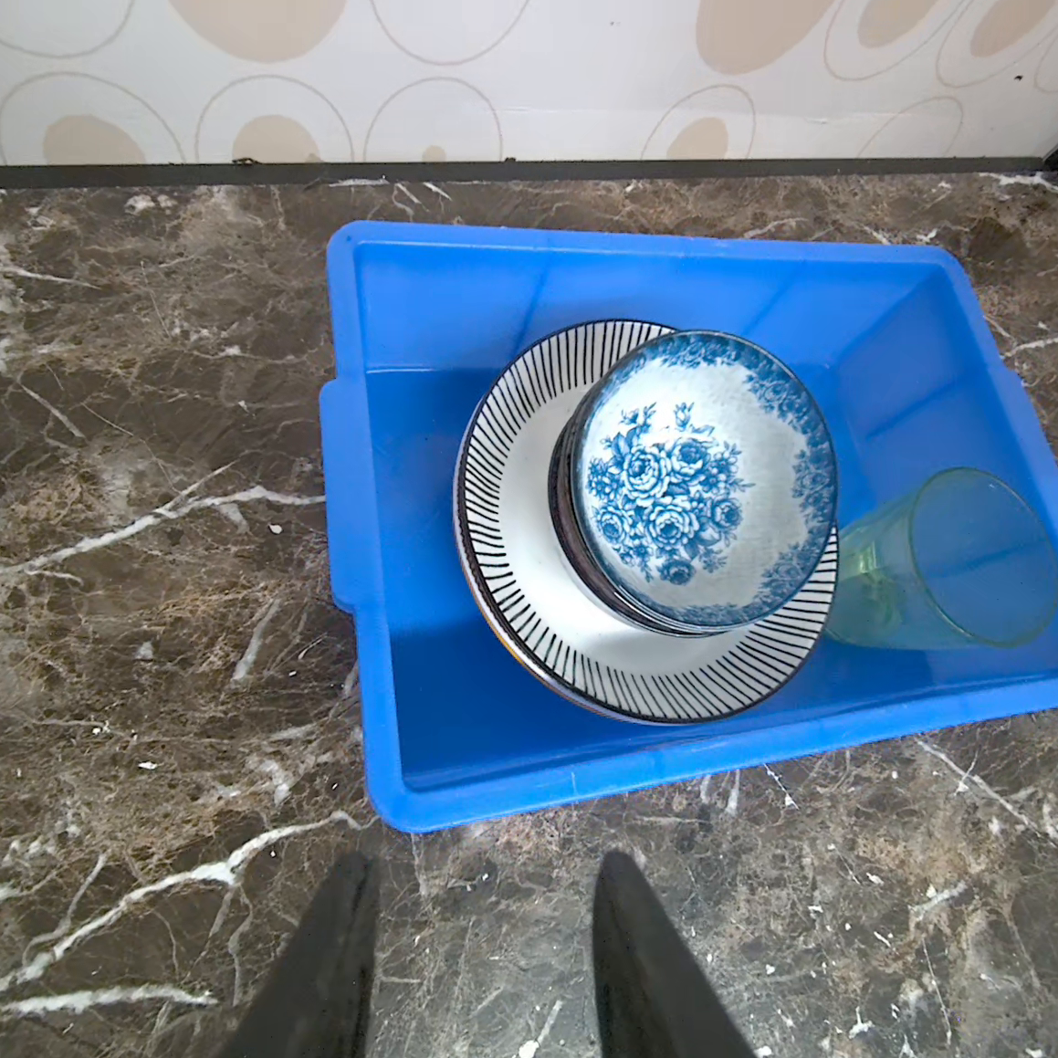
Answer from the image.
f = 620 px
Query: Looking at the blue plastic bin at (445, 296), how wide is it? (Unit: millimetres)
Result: 238 millimetres
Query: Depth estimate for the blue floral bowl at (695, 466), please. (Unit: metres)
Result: 0.30 metres
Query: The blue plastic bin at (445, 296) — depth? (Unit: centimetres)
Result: 32 centimetres
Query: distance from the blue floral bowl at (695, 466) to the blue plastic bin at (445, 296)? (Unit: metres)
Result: 0.15 metres
